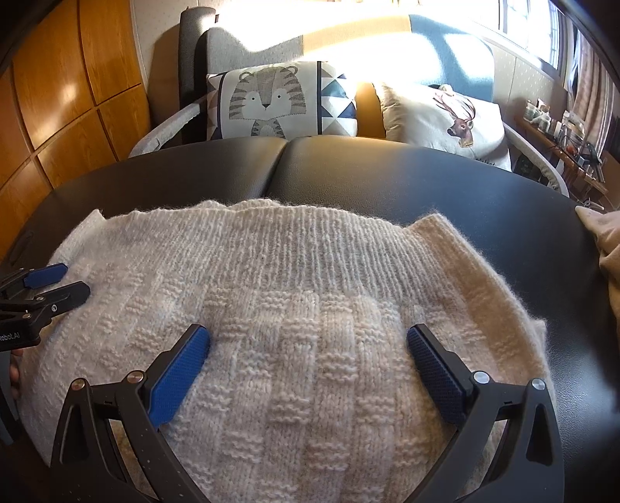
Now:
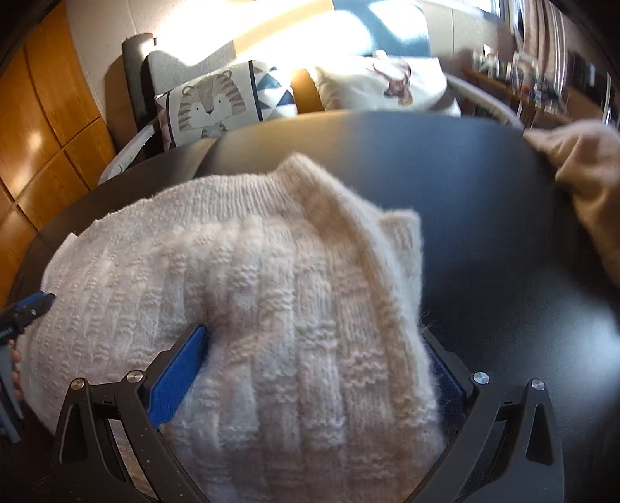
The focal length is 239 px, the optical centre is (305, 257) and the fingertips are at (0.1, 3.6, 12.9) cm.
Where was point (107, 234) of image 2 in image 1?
[158, 243]
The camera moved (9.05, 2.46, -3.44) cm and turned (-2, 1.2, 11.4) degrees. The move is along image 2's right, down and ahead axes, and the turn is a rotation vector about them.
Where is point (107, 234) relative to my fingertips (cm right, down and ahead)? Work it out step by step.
Match in image 1: (158, 243)
Lens distortion: too large to triangulate
Depth ≈ 16.5 cm
Right of the camera ≈ -18.6 cm
Down from the camera ≈ -2.2 cm
Offset = (right, down, depth) − fingertips = (-18.6, -2.2, 16.5) − (0.1, 3.6, 12.9) = (-18.7, -5.8, 3.6) cm
If I closed now, would that point be between the fingertips? no
